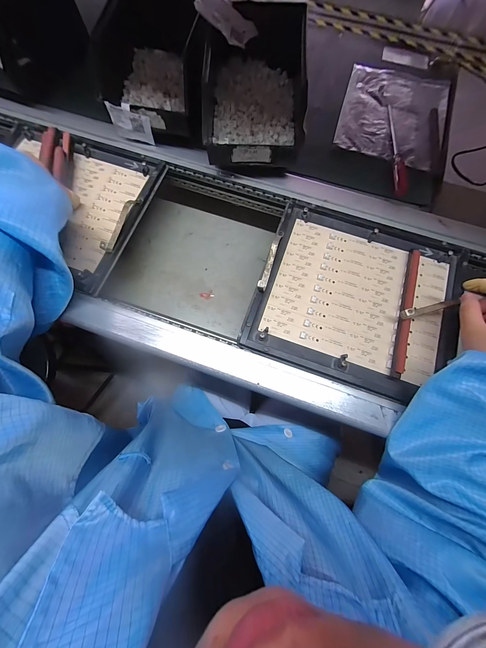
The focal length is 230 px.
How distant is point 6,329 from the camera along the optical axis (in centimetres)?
21.4

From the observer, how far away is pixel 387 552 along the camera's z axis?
23.9cm

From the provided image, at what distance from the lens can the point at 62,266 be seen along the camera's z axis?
288mm

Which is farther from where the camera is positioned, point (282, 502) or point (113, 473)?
point (282, 502)

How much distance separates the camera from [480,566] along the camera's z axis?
0.23m

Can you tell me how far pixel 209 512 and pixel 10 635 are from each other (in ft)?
0.41

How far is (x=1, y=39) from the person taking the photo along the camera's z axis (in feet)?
1.23

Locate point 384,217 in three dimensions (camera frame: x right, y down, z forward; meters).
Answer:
(0.234, -0.175, 0.384)

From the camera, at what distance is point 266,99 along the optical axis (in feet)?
1.33

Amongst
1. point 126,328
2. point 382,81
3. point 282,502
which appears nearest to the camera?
point 282,502

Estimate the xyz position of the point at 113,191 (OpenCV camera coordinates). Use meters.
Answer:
(-0.230, -0.236, 0.414)

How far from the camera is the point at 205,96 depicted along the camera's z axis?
0.39 meters

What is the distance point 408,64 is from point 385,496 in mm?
842

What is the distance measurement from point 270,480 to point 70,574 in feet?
0.73

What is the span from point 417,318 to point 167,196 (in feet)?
1.86

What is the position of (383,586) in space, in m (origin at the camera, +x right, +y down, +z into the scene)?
(0.125, 0.233, 0.207)

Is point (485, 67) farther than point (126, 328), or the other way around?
point (485, 67)

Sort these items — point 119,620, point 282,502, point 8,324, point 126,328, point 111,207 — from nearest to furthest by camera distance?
1. point 119,620
2. point 8,324
3. point 282,502
4. point 126,328
5. point 111,207

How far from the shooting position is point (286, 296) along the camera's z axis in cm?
36.8

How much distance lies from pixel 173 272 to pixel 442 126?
0.58 metres

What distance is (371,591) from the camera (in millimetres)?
209

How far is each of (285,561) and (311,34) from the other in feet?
2.92
